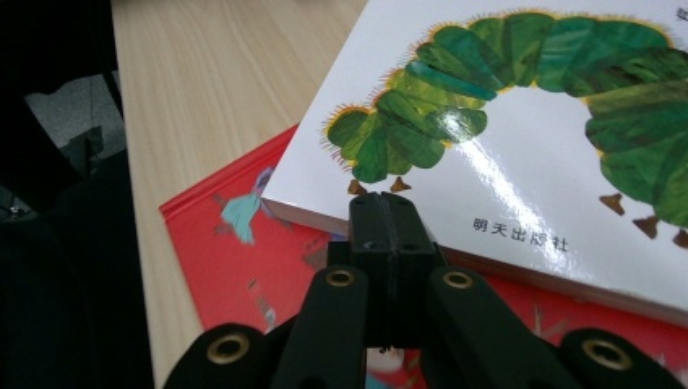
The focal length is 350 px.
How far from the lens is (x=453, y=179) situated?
0.327ft

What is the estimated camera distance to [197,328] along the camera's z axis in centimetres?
12.7

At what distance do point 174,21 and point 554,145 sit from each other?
0.26 meters

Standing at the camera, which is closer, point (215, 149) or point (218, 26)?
point (215, 149)

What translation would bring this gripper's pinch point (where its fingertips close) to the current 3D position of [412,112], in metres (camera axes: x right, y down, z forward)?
(0.016, -0.036, 0.014)

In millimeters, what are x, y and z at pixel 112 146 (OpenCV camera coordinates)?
(-830, -172, 1261)

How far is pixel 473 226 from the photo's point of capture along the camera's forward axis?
0.09m

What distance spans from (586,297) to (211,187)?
0.450ft

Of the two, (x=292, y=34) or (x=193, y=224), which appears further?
(x=292, y=34)

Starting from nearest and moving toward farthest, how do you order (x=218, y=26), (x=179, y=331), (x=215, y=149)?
(x=179, y=331)
(x=215, y=149)
(x=218, y=26)

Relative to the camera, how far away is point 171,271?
0.14 m

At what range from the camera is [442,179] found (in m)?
0.10

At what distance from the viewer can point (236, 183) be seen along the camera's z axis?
149 mm

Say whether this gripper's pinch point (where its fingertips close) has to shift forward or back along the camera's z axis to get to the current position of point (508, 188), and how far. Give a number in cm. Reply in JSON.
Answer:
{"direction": "back", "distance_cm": 1.8}

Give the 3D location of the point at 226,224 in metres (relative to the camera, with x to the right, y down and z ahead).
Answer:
(-0.046, 0.012, 0.139)

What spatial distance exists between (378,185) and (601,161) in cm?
6.0

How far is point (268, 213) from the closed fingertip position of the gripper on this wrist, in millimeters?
46

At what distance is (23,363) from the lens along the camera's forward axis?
18.5 cm

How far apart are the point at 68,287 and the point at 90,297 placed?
1.4cm

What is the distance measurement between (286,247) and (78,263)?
194 millimetres

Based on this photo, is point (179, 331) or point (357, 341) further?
point (179, 331)

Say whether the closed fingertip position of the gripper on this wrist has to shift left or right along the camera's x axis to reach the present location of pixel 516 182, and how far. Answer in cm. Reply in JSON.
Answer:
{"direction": "right", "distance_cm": 3.8}

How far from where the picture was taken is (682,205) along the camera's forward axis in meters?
0.08

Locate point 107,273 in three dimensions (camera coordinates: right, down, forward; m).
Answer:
(-0.161, 0.054, 0.239)

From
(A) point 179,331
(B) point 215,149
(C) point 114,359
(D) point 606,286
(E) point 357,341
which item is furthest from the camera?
(C) point 114,359

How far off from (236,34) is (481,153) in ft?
0.61

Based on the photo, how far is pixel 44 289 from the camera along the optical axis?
21.5cm
